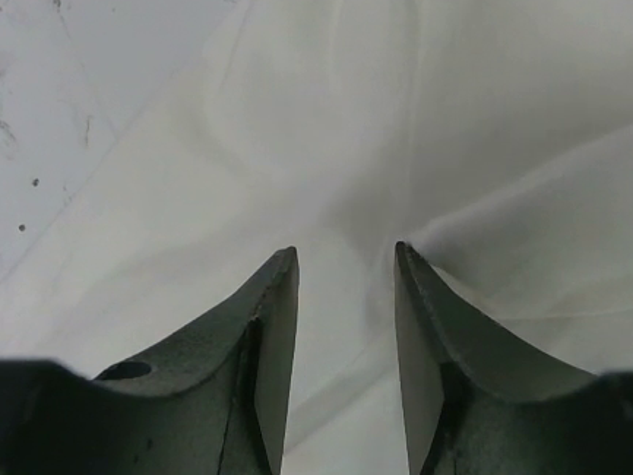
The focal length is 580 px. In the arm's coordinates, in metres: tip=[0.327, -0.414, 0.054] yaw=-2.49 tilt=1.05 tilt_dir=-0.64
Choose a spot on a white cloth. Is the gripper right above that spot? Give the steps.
White cloth: at (522, 60)
Where the gripper would land: (394, 259)
Error right in the picture ≈ 0.042 m
Error up in the picture ≈ 0.058 m
Picture right, in the arm's axes = (cos(yaw), sin(yaw)) = (cos(-2.49), sin(-2.49)) = (-0.795, -0.606)
Picture up, in the arm's axes = (-sin(yaw), cos(yaw)) = (0.606, -0.795)
Move = error right · picture right + error up · picture up = 0.042 · (-0.795, -0.606) + 0.058 · (0.606, -0.795) = (0.002, -0.072) m
Goal = tip + move = (0.327, -0.414) + (0.002, -0.072) = (0.329, -0.486) m
Length of the move = √(0.002² + (-0.072)²) = 0.072 m
Lined up (within 0.02 m)? 0.072 ≥ 0.02, so no
